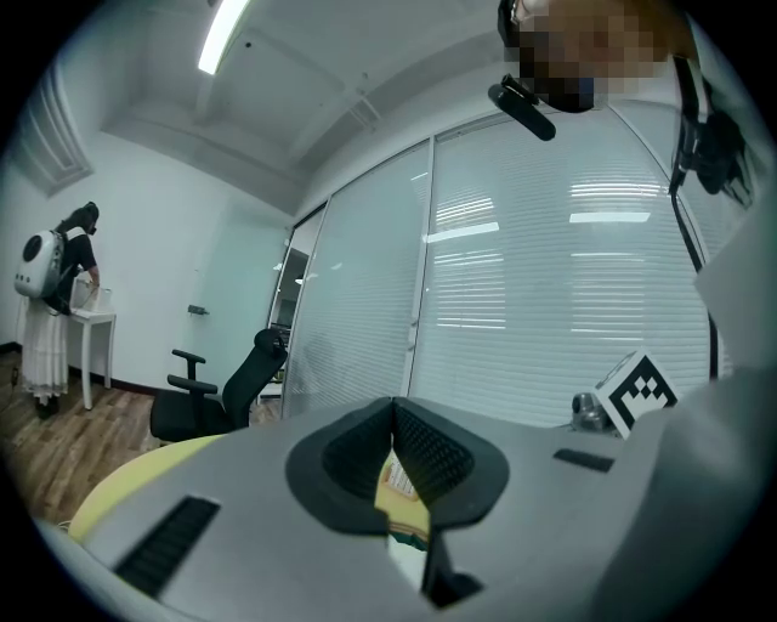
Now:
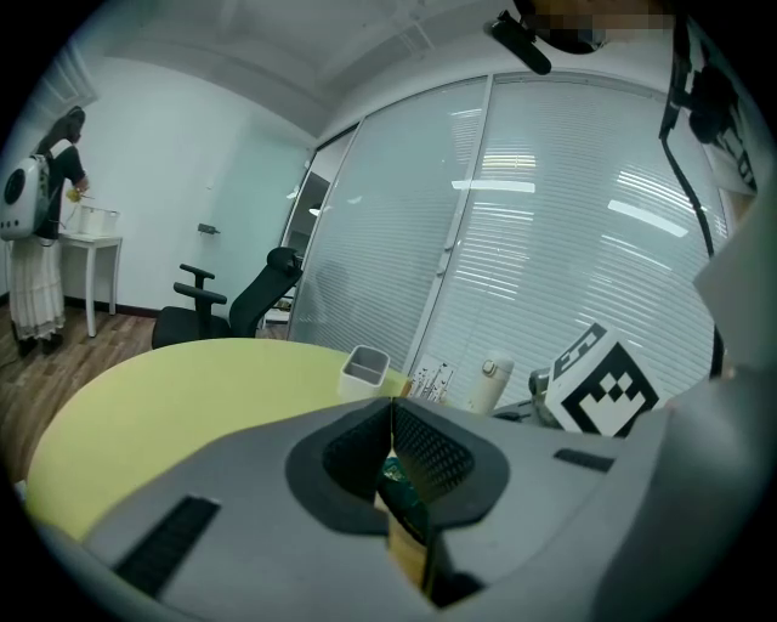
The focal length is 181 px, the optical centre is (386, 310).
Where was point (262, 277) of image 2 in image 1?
[251, 359]
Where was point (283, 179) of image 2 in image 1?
[266, 256]
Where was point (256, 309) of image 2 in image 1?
[248, 393]
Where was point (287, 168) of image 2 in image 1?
[268, 246]
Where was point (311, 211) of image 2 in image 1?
[296, 281]
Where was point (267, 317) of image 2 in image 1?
[261, 394]
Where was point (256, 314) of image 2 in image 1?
[248, 398]
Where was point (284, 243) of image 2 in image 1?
[271, 321]
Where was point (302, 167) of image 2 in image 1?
[283, 244]
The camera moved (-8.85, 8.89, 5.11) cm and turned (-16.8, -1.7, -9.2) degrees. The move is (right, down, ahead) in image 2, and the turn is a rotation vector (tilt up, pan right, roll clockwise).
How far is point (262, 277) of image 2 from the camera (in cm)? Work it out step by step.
Match in image 1: (251, 359)
Lens distortion: too large to triangulate
Depth: about 109.0 cm
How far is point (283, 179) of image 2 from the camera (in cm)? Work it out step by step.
Match in image 1: (266, 256)
Lens distortion: too large to triangulate
Depth: about 159.5 cm
